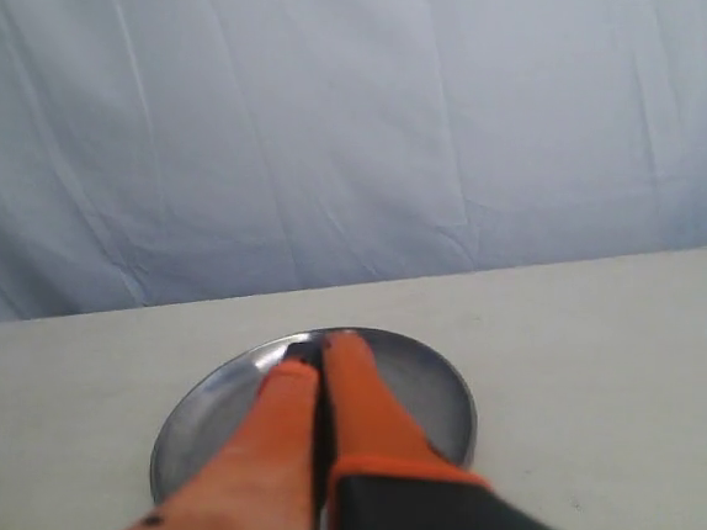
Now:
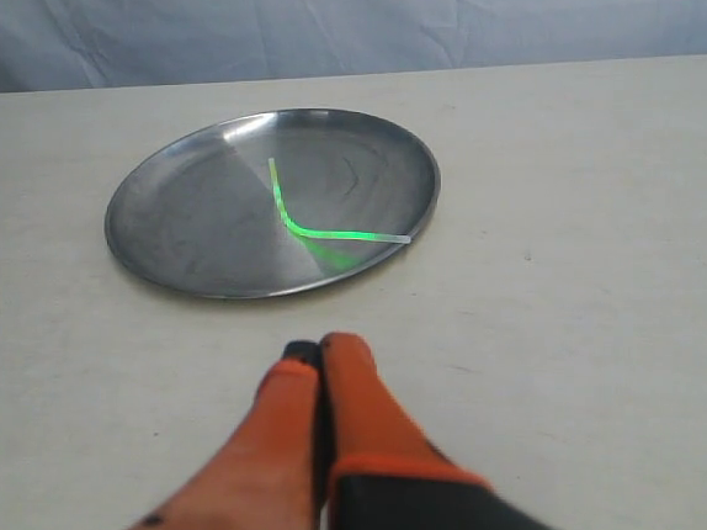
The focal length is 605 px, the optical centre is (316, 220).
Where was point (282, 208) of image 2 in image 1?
hidden
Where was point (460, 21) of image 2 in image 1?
[471, 220]
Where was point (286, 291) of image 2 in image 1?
out of view
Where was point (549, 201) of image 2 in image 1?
[587, 428]
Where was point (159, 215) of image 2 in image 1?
[203, 460]
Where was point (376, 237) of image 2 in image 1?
hidden
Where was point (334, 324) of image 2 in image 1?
out of view
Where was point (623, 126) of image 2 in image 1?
[646, 332]
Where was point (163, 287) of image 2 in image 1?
out of view
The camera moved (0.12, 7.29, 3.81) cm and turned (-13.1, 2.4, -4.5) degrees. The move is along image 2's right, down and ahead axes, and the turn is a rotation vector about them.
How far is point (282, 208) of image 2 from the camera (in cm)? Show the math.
In image 1: hidden, so can't triangulate
Estimated depth ≈ 46.6 cm
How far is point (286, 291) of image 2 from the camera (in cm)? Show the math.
In image 1: out of view, so can't triangulate
Estimated depth ≈ 37.6 cm
